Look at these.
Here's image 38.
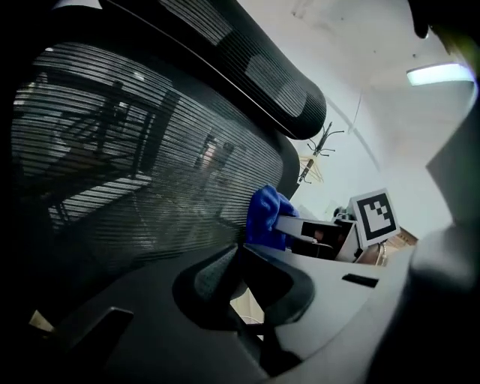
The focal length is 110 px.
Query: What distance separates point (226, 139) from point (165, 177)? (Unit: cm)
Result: 8.9 centimeters
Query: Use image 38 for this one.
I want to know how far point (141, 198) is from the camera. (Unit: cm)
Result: 9.3 centimeters
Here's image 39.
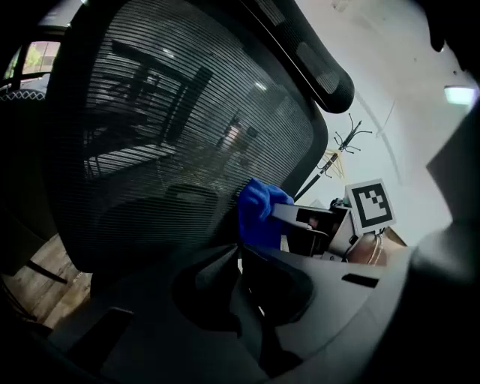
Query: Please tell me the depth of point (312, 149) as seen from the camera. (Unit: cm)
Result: 28.3 centimeters
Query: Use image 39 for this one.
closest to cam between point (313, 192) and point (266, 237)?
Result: point (266, 237)
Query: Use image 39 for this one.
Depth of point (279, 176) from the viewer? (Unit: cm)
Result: 27.0 centimeters
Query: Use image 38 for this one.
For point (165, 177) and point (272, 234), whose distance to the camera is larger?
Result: point (272, 234)
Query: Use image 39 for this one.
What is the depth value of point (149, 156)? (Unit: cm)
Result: 10.8 centimeters
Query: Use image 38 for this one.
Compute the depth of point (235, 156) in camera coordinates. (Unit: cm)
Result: 16.2 centimeters
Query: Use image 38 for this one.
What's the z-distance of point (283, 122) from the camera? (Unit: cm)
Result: 16.5 centimeters
